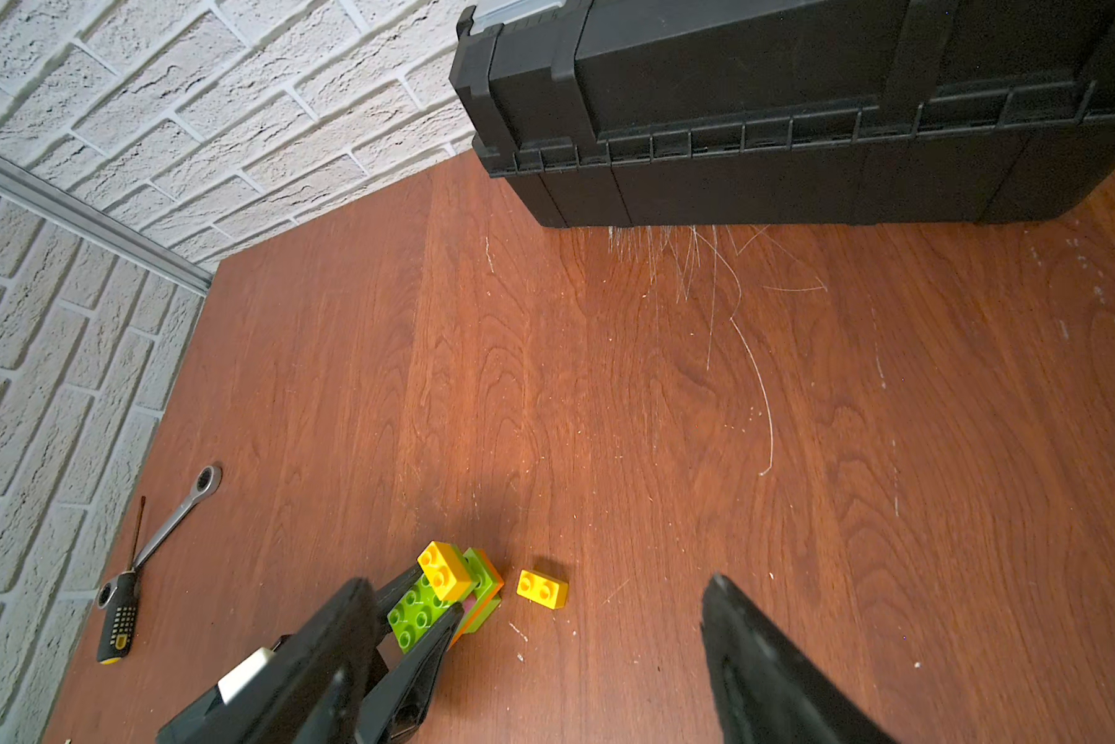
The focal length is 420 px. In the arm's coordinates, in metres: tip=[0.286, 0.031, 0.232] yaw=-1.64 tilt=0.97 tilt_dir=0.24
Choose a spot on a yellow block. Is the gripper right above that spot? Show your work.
Yellow block: at (448, 595)
Going straight down, the gripper lands at: (679, 586)
Error right in the picture: about -0.144 m
Error up in the picture: about -0.006 m
Picture right, in the arm's axes = (cos(yaw), sin(yaw)) = (cos(-1.64), sin(-1.64)) = (-0.069, -0.998)
Picture up, in the arm's axes = (-sin(yaw), cos(yaw)) = (0.998, -0.069)
Move = error right * picture right + error up * picture up = -0.144 * (-0.069, -0.998) + (-0.006) * (0.998, -0.069) = (0.004, 0.144) m
Goal = tip + move = (0.286, 0.031) + (0.004, 0.144) = (0.290, 0.175) m
Length of the move = sqrt(0.004^2 + 0.144^2) = 0.144 m
Lined up (within 0.02 m)? 0.144 >= 0.02, so no
